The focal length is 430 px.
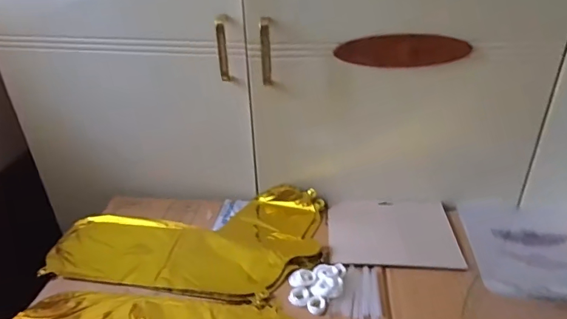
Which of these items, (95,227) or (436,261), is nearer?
(436,261)

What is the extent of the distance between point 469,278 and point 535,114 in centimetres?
28.3

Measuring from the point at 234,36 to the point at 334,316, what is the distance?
1.409 feet

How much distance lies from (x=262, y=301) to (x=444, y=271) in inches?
10.53

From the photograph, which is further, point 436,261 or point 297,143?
point 297,143

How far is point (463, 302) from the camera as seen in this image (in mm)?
583

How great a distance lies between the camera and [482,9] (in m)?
0.664

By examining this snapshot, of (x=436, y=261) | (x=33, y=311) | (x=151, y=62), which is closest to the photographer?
(x=33, y=311)

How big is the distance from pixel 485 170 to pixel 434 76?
0.605 ft

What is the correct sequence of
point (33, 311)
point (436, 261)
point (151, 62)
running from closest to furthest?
1. point (33, 311)
2. point (436, 261)
3. point (151, 62)

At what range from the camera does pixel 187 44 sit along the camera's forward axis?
0.716 metres

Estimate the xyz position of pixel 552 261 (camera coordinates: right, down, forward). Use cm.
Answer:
(40.0, 15.1, 64.6)

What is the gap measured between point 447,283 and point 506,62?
35.4cm

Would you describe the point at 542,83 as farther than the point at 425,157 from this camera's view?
No

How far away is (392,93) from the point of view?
2.391ft

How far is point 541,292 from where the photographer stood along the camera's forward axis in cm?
59.9

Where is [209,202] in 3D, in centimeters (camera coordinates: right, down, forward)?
(-13.7, 7.9, 80.0)

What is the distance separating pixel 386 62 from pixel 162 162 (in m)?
0.430

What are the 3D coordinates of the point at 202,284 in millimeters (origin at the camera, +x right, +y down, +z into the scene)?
(-115, 177, 613)

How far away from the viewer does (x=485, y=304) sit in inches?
22.87

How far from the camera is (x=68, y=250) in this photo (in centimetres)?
68.6

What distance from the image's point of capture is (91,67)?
73.1cm

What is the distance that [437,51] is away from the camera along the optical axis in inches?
25.54
